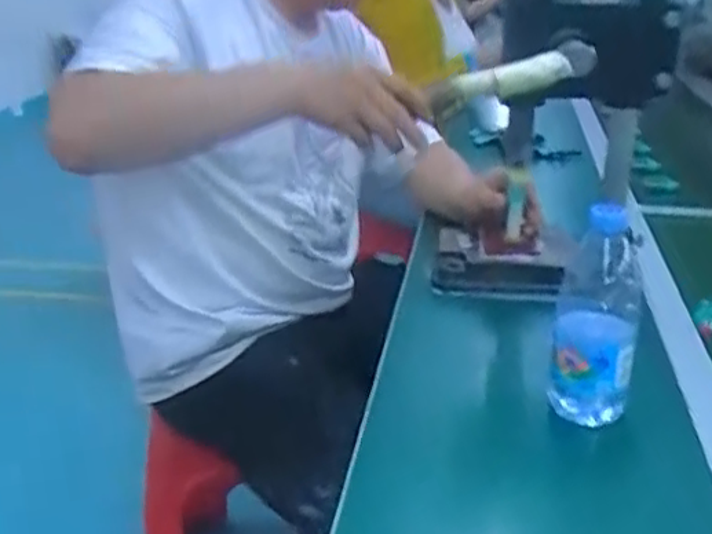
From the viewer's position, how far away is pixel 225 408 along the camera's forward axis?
111.3 centimetres

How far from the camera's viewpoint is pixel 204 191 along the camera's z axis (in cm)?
89.2

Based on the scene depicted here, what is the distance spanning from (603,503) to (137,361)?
2.069 feet

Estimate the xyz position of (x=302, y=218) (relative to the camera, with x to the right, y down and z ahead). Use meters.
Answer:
(-0.074, -0.067, 1.080)

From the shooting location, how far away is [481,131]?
165.6 cm

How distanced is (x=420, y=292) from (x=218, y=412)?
0.35 m

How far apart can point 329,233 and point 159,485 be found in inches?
20.44

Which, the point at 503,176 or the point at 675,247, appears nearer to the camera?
the point at 503,176

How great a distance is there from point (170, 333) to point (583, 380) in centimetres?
56.0

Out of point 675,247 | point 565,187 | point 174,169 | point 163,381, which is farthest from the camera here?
point 565,187

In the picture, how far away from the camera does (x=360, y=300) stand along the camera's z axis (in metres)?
1.30

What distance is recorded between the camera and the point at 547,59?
86.6 centimetres

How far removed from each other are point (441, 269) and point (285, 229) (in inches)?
8.50

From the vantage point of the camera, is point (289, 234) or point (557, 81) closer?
point (557, 81)

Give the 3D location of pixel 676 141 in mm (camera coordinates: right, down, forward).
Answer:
(683, -268, 1659)

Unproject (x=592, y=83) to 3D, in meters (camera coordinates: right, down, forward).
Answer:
(0.277, -0.215, 0.911)

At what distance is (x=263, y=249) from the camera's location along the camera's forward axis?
103.3 centimetres

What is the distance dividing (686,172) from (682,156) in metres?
0.04

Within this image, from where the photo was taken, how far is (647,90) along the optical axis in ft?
3.06

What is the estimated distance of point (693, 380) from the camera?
2.625 ft

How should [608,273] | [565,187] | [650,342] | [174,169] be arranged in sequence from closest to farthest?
[608,273], [650,342], [174,169], [565,187]

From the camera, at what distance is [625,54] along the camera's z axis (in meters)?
0.92

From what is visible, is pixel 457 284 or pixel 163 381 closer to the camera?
pixel 457 284
